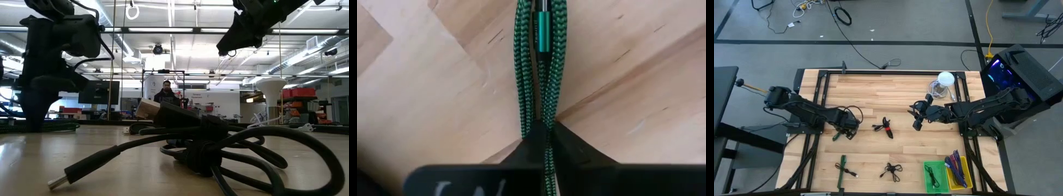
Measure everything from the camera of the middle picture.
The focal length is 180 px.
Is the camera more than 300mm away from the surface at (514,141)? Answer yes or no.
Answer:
No.
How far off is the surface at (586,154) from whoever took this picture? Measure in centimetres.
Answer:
6.5cm.
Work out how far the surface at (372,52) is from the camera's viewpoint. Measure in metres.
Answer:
0.099m.
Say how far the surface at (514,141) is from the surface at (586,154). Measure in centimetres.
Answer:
6.0cm.
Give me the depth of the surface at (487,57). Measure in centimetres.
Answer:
9.7cm.
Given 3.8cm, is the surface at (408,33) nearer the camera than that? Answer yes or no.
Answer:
No.
